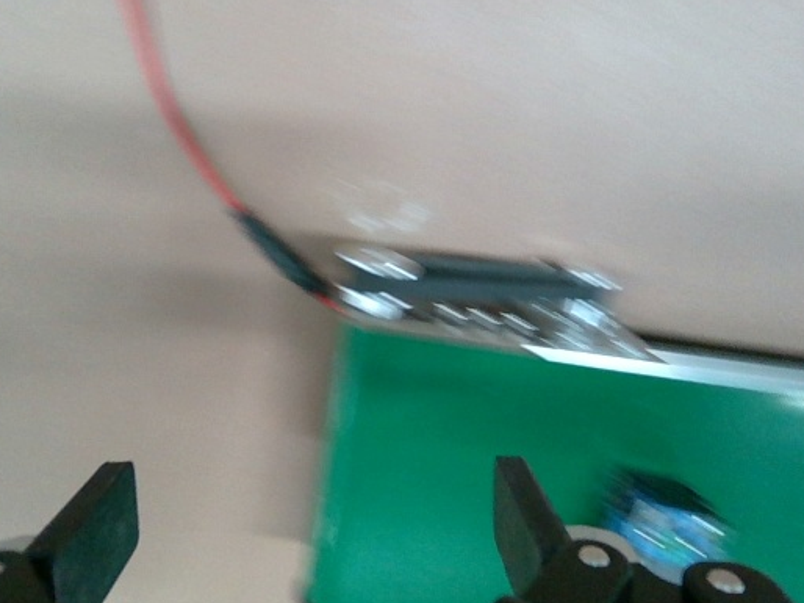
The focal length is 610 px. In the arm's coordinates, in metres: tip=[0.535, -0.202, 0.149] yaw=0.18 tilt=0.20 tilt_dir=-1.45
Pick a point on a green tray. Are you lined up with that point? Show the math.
Green tray: pixel (426, 409)
Spot straight below the gripper: (339, 278)
Offset right in the image ≈ 0.038 m
Offset up in the image ≈ -0.035 m
Image right, in the arm's axes = (cos(yaw), sin(yaw)) = (cos(0.18), sin(0.18)) = (0.984, 0.179)
Image up, in the arm's axes = (-sin(yaw), cos(yaw)) = (-0.179, 0.984)
Move = offset right · image right + offset up · image up = 0.038 · (0.984, 0.179) + (-0.035) · (-0.179, 0.984) = (0.044, -0.028) m
Target = tip + move = (0.535, -0.202) + (0.044, -0.028) = (0.579, -0.230) m
Distance to move = √(0.044² + (-0.028)²) = 0.052 m
Lined up (within 0.02 m)? 0.052 ≥ 0.02, so no
